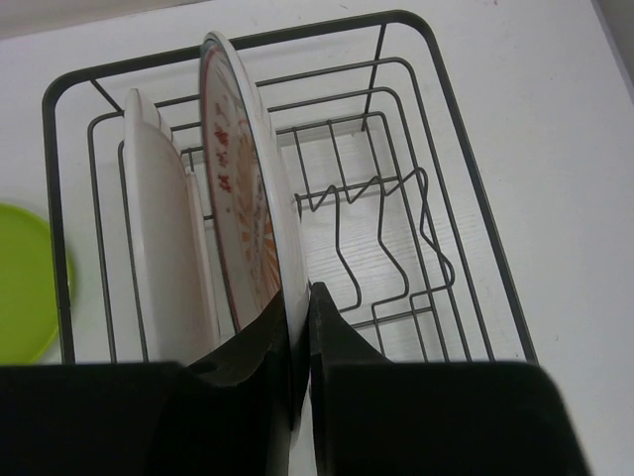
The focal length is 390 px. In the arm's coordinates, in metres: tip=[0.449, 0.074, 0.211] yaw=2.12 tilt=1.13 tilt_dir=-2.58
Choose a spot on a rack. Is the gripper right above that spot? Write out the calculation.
Rack: pixel (372, 139)
Going straight down, the gripper lands at: (305, 291)
Error right in the picture ≈ 0.051 m
Error up in the picture ≈ 0.159 m
Picture right, in the arm's axes = (cos(yaw), sin(yaw)) = (cos(2.12), sin(2.12)) = (-0.522, 0.853)
Picture up, in the arm's axes = (-sin(yaw), cos(yaw)) = (-0.853, -0.522)
Move = error right × picture right + error up × picture up = 0.051 × (-0.522, 0.853) + 0.159 × (-0.853, -0.522) = (-0.162, -0.039) m
New position = tip + move = (0.449, 0.074) + (-0.162, -0.039) = (0.287, 0.035) m
Length of the move = √((-0.162)² + (-0.039)²) = 0.167 m
Lined up (within 0.02 m)? 0.167 ≥ 0.02, so no
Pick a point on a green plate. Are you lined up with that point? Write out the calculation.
Green plate: pixel (27, 285)
Going straight down, the gripper lands at: (305, 291)
Error right in the picture ≈ -0.242 m
Error up in the picture ≈ 0.028 m
Picture right, in the arm's axes = (cos(yaw), sin(yaw)) = (cos(2.12), sin(2.12)) = (-0.522, 0.853)
Picture up, in the arm's axes = (-sin(yaw), cos(yaw)) = (-0.853, -0.522)
Move = error right × picture right + error up × picture up = -0.242 × (-0.522, 0.853) + 0.028 × (-0.853, -0.522) = (0.102, -0.221) m
New position = tip + move = (0.449, 0.074) + (0.102, -0.221) = (0.551, -0.147) m
Length of the move = √(0.102² + (-0.221)²) = 0.243 m
Lined up (within 0.02 m)? 0.243 ≥ 0.02, so no
